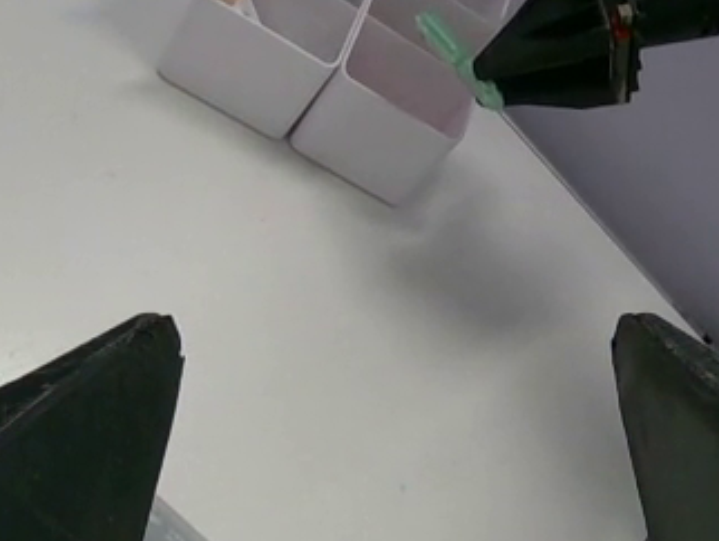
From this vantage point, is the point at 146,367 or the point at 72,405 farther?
the point at 146,367

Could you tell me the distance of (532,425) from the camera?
542 millimetres

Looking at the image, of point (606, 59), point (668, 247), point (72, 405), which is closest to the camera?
point (72, 405)

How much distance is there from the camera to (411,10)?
602mm

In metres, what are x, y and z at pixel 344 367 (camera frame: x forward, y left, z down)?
(0.483, 0.007, 0.053)

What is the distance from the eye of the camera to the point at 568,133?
84.5 centimetres

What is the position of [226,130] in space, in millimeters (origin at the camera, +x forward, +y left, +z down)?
(556, 83, -88)

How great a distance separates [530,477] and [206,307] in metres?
0.213

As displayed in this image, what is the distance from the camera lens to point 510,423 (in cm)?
53.1

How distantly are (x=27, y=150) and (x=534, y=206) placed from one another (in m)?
0.412

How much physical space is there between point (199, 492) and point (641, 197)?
57.2 cm

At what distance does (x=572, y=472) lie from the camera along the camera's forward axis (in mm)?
535

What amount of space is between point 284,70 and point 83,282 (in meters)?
0.191

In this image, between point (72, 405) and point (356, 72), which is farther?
point (356, 72)

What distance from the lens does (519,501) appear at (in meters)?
0.493

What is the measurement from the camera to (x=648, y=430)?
0.415 ft

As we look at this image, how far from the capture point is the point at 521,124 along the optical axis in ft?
2.872

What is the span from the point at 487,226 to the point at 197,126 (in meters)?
0.235

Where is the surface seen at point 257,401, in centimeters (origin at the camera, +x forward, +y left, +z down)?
(43.6, 4.9, 6.4)

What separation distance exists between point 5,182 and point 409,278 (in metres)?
0.247

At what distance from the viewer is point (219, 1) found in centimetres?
51.2

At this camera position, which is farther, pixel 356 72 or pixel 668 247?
pixel 668 247

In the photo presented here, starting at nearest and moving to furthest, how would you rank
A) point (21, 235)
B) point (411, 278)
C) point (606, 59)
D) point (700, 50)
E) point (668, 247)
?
point (21, 235)
point (606, 59)
point (411, 278)
point (700, 50)
point (668, 247)
